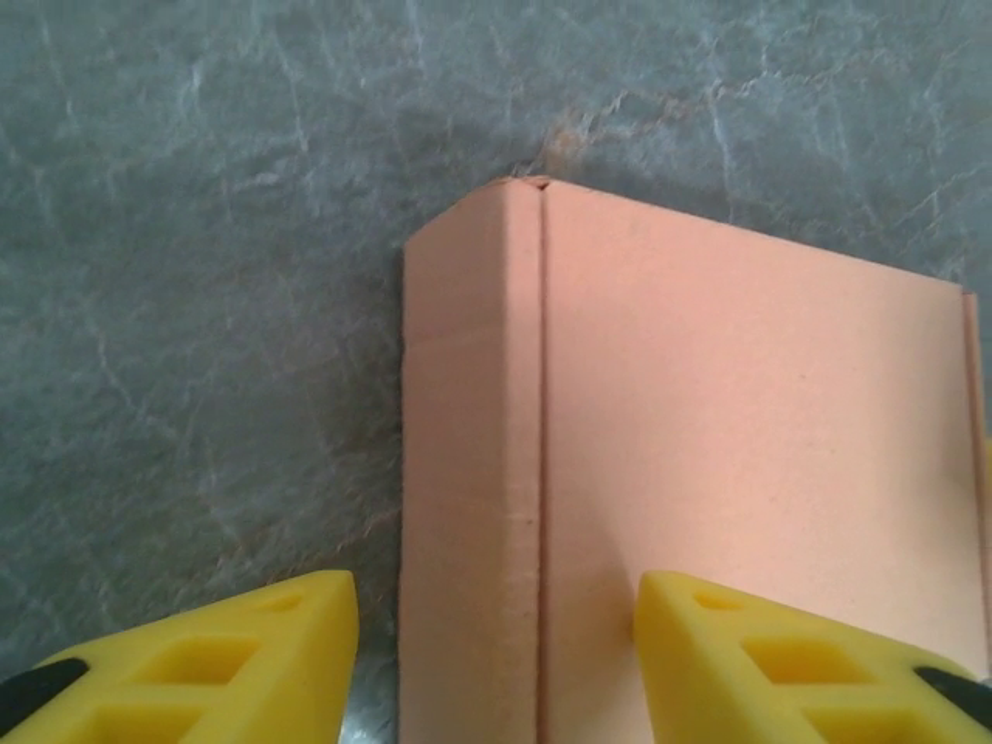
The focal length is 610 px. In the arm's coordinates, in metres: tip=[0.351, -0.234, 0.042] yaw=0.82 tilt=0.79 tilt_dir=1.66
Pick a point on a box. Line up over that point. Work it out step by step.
Box: pixel (645, 386)
Spot straight below the gripper: (496, 599)
Offset right in the image ~ 0.022 m
Offset up in the image ~ 0.033 m
Image right, in the arm's axes = (cos(yaw), sin(yaw)) = (cos(0.82), sin(0.82)) = (0.682, 0.731)
Image up, in the arm's axes = (-sin(yaw), cos(yaw)) = (-0.731, 0.682)
Move = offset right * image right + offset up * image up = 0.022 * (0.682, 0.731) + 0.033 * (-0.731, 0.682) = (-0.009, 0.039) m
Target = tip + move = (0.351, -0.234) + (-0.009, 0.039) = (0.342, -0.195) m
Distance to move = sqrt((-0.009)**2 + 0.039**2) = 0.040 m
Lined up before the move (within 0.02 m)? 0.040 >= 0.02, so no
